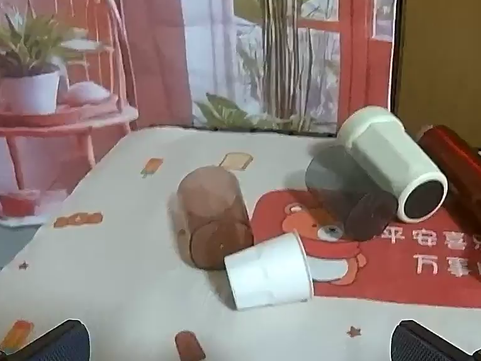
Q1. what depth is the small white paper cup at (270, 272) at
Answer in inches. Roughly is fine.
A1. 15 inches

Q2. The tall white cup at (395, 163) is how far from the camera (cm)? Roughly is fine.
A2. 48 centimetres

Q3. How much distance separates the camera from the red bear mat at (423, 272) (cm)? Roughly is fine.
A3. 44 centimetres

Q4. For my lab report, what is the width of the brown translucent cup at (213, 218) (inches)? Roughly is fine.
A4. 2 inches

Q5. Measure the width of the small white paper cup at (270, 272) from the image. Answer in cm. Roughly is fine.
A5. 7 centimetres

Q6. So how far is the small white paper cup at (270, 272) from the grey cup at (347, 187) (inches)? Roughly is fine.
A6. 5 inches

